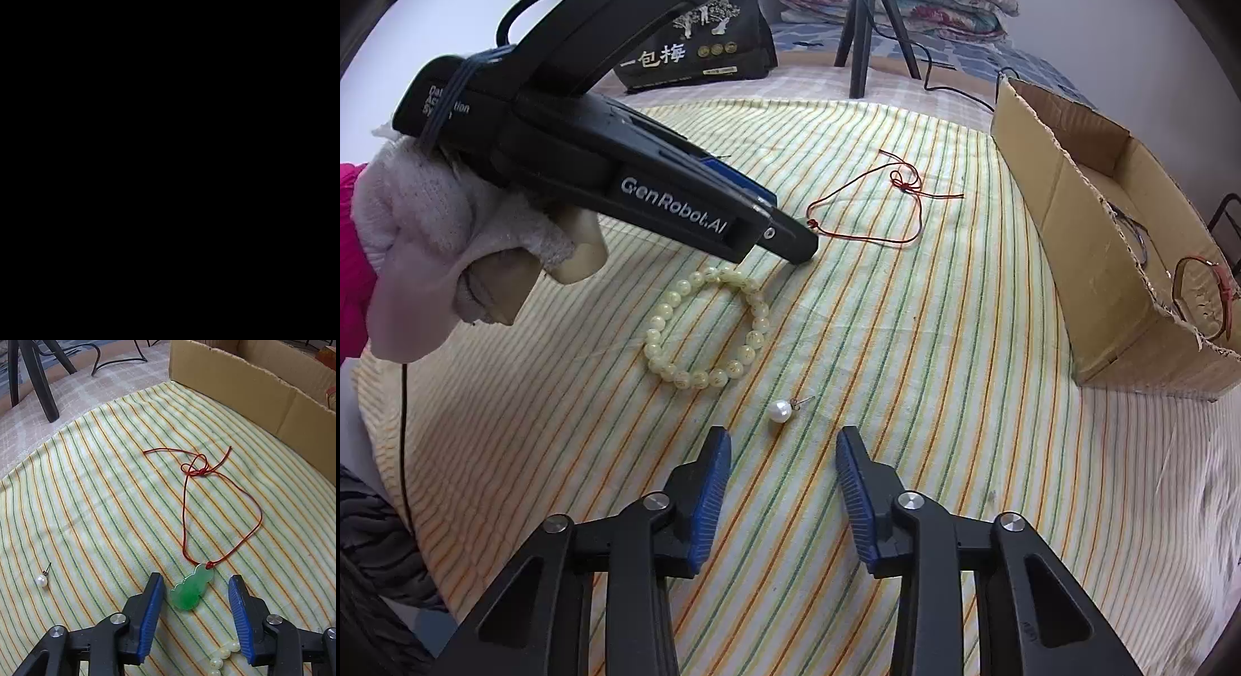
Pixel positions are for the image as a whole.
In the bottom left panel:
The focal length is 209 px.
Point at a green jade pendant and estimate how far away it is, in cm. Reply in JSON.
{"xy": [192, 591], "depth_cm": 12.0}
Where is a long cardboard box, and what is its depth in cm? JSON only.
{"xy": [282, 404], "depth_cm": 14.6}
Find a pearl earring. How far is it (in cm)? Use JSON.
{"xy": [42, 580], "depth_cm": 10.8}
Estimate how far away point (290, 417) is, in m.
0.15
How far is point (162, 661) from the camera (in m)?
0.10
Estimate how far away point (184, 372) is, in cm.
18.5
